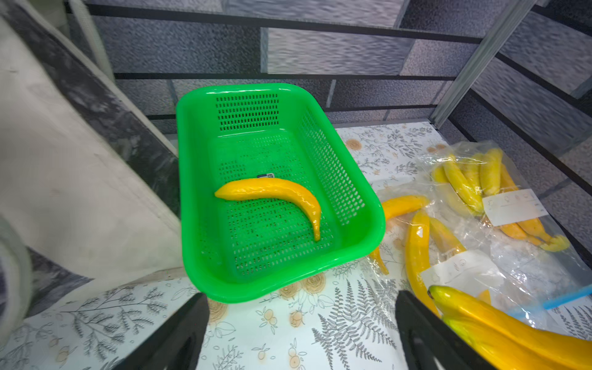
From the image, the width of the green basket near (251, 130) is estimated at 26.4 cm.
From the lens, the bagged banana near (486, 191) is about 40.2 cm away.
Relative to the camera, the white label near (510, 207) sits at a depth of 38.5 cm.
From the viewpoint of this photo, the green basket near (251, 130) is 47.1 cm away.
